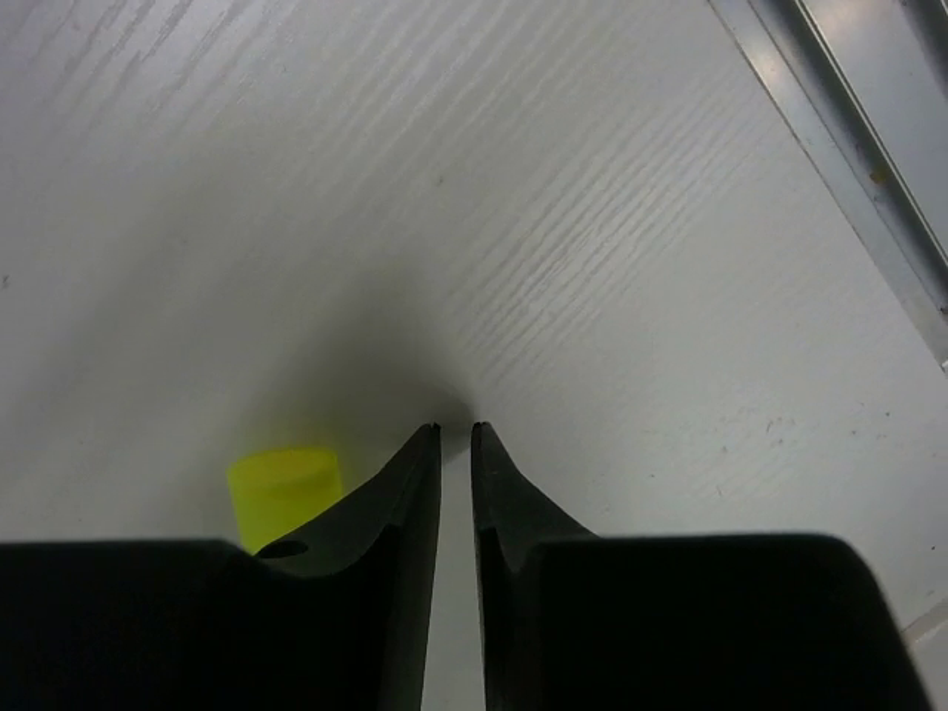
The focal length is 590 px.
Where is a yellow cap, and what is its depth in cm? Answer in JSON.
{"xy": [282, 488], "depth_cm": 13.9}
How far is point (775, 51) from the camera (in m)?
0.146
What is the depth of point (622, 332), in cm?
15.4
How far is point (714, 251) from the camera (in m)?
0.147
